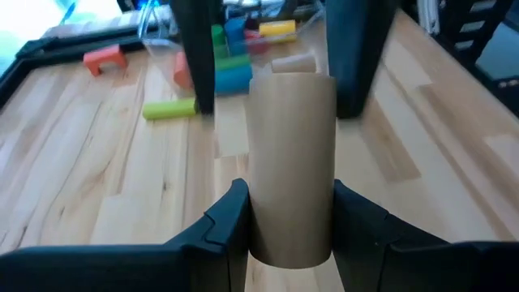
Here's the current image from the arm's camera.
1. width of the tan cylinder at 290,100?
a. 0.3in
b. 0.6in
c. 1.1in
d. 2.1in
c
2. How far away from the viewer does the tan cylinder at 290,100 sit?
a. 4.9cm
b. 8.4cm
b
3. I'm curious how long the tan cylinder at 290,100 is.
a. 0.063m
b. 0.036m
a
